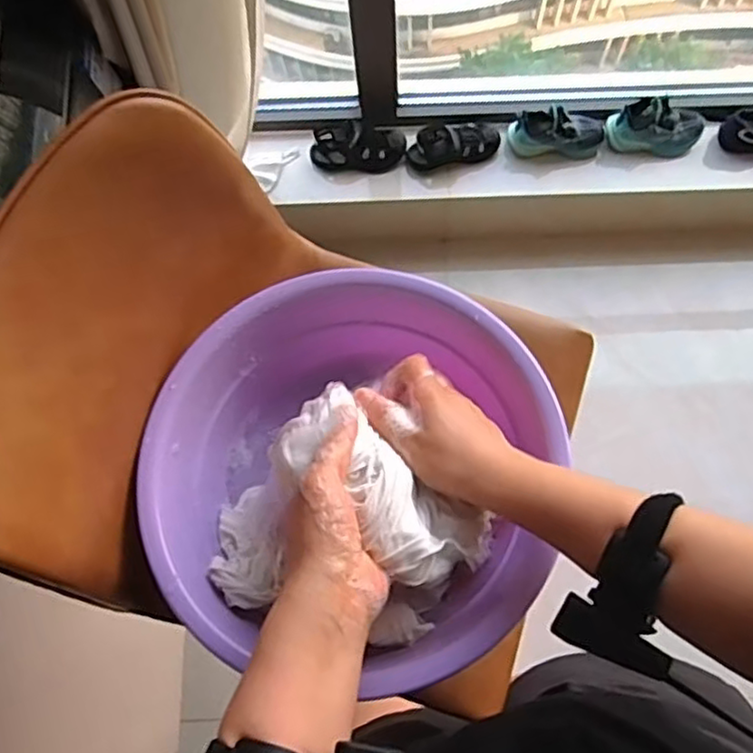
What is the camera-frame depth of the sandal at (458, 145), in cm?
136.0
